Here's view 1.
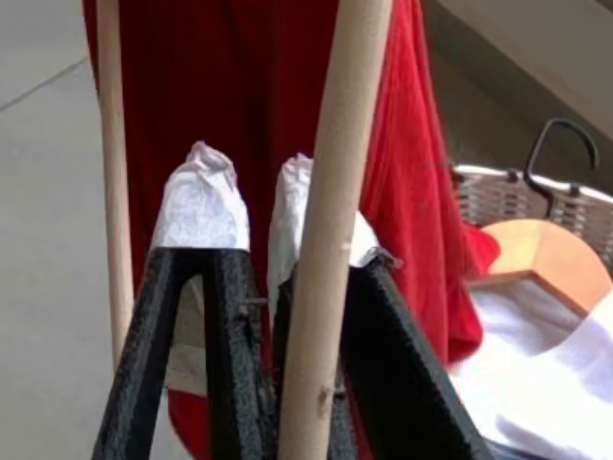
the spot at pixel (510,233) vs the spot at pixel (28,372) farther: spot at pixel (28,372)
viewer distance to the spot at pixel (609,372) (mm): 627
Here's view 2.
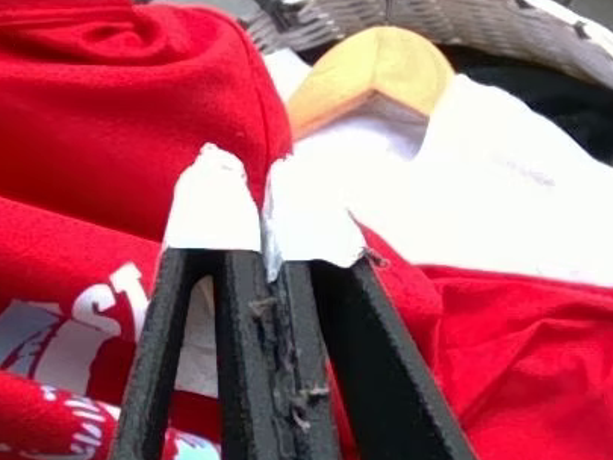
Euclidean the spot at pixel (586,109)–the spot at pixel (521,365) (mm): 222
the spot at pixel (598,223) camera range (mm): 535
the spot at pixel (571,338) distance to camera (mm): 472
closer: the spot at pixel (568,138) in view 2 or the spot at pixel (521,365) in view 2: spot at pixel (521,365) in view 2
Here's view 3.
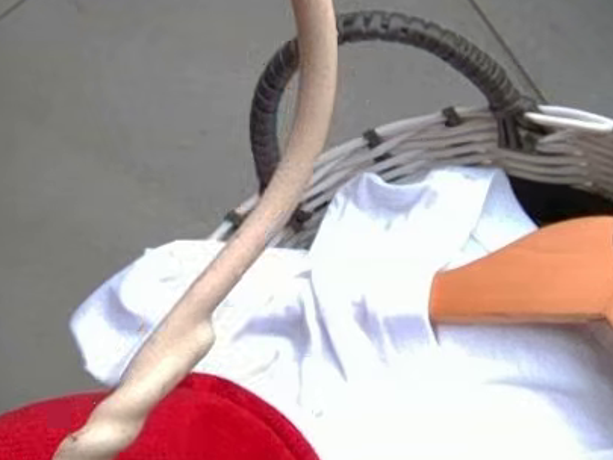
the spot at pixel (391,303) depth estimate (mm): 444
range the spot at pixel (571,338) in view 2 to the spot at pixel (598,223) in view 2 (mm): 88
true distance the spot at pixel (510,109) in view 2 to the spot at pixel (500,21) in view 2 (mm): 72
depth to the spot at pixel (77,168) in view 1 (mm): 1156
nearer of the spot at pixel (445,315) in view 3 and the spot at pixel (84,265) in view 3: spot at pixel (445,315) in view 3
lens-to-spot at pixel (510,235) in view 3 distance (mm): 468
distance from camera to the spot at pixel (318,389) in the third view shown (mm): 436
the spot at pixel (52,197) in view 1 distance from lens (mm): 1133
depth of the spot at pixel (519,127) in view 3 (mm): 456
